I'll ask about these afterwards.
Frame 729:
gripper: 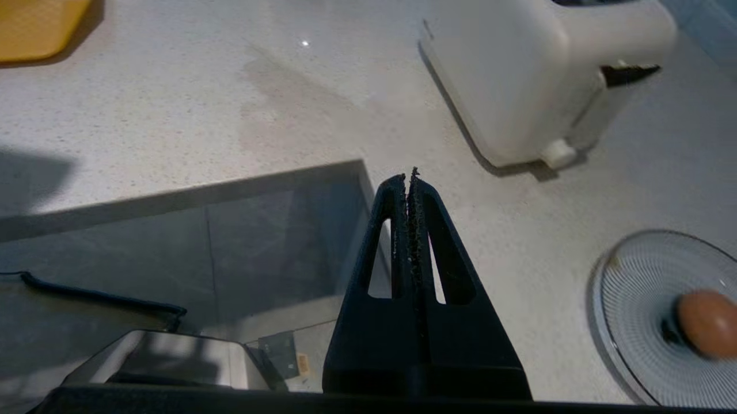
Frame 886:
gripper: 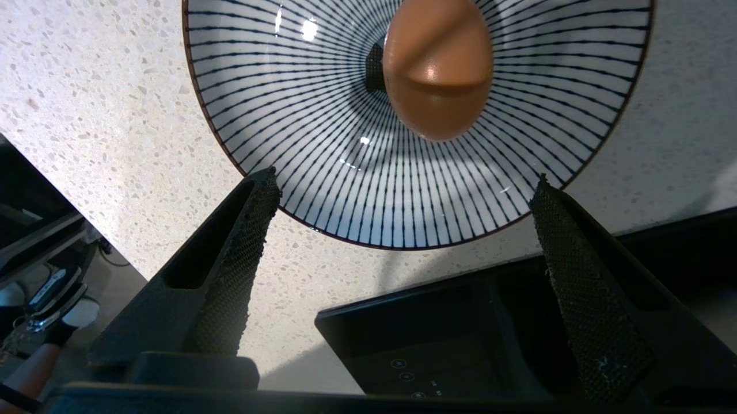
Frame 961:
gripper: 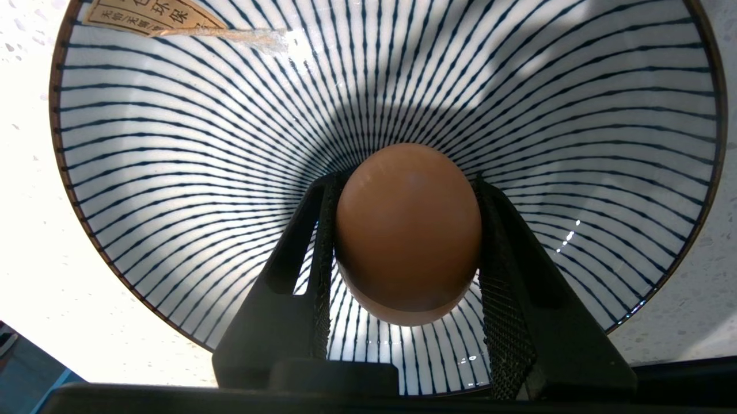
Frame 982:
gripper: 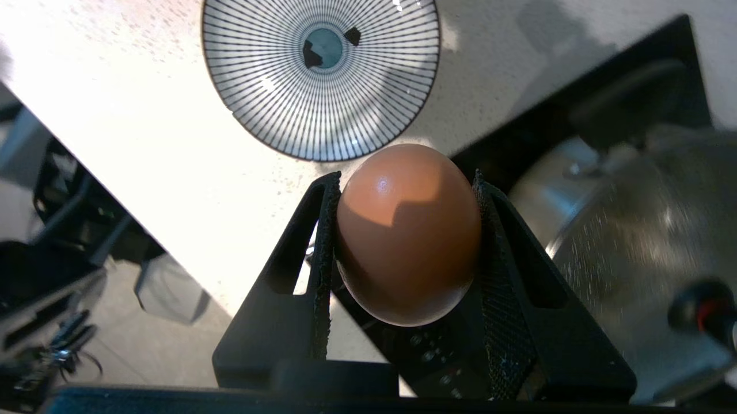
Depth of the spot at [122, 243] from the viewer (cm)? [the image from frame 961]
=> 12.5 centimetres
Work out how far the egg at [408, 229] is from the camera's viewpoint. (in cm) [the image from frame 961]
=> 9.8 centimetres
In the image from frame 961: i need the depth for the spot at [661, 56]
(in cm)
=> 8.7 centimetres
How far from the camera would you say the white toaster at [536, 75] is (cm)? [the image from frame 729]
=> 29.3 centimetres
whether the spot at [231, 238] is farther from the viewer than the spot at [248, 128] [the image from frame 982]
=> yep
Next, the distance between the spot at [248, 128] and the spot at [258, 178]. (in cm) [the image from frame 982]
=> 5.7 centimetres
